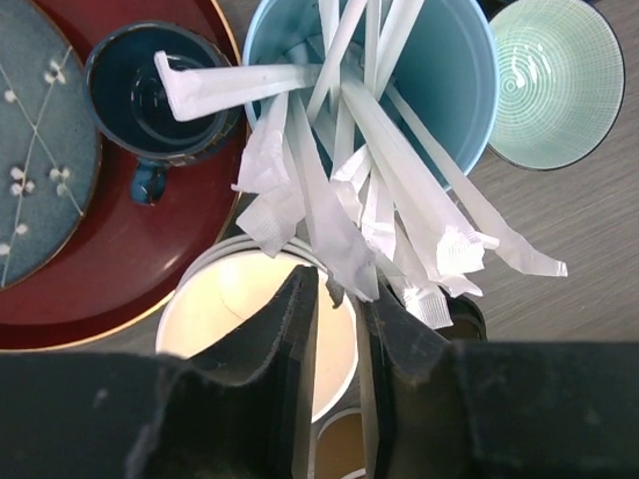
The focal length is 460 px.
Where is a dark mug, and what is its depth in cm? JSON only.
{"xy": [126, 94], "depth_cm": 28.7}
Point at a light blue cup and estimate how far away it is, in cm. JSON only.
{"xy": [445, 74], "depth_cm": 21.8}
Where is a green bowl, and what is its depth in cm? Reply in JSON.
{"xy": [561, 69], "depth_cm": 31.9}
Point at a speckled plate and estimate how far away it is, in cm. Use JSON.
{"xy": [36, 140], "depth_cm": 28.9}
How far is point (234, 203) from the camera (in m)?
0.306
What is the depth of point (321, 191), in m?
0.137
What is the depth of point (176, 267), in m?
0.324
